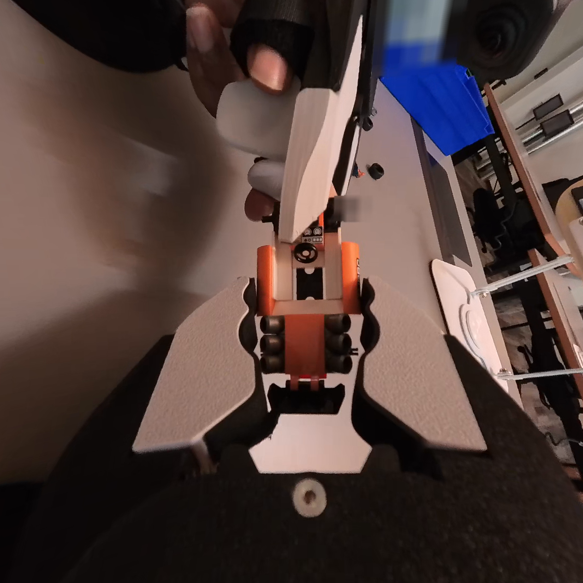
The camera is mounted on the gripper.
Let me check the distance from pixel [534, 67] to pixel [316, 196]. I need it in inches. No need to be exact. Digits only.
239
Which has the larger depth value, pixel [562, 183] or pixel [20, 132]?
pixel [562, 183]
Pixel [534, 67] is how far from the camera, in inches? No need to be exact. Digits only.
155
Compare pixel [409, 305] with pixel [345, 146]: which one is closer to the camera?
pixel [409, 305]
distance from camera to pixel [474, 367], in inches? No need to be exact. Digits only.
3
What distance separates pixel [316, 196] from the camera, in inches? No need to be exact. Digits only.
5
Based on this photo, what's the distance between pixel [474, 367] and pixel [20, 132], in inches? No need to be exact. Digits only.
9
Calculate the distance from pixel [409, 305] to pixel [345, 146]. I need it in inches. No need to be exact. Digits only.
4
